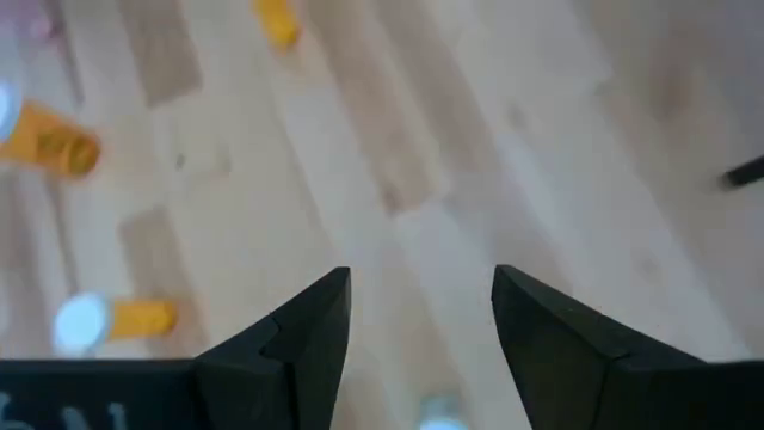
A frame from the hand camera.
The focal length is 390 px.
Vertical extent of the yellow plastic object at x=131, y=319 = 53 mm
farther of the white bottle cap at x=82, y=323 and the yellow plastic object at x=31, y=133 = the yellow plastic object
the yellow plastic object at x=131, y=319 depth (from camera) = 209 mm
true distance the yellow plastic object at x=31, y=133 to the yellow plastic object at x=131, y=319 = 133 mm
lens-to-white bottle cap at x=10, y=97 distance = 217 mm
